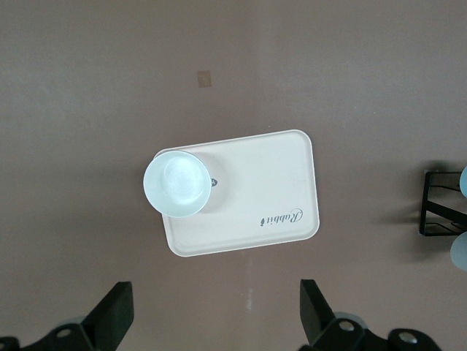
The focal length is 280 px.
| the white cup located at 177,186 span across | 4.7 inches. |
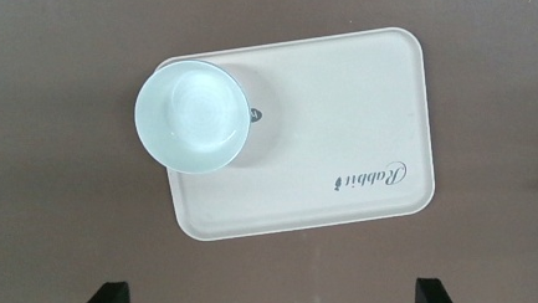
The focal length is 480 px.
| the light blue cup located at 193,107 span across | 4.7 inches. |
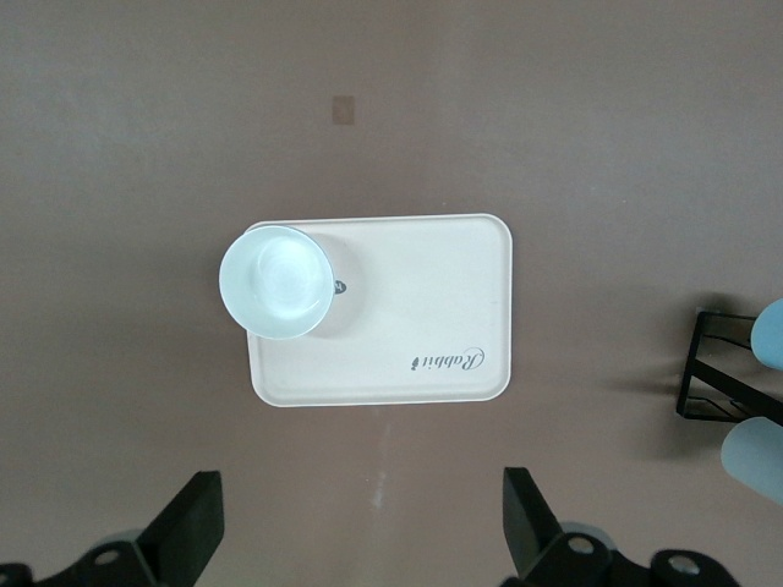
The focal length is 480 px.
| the cup located at 275,269 span across | 4.8 inches. |
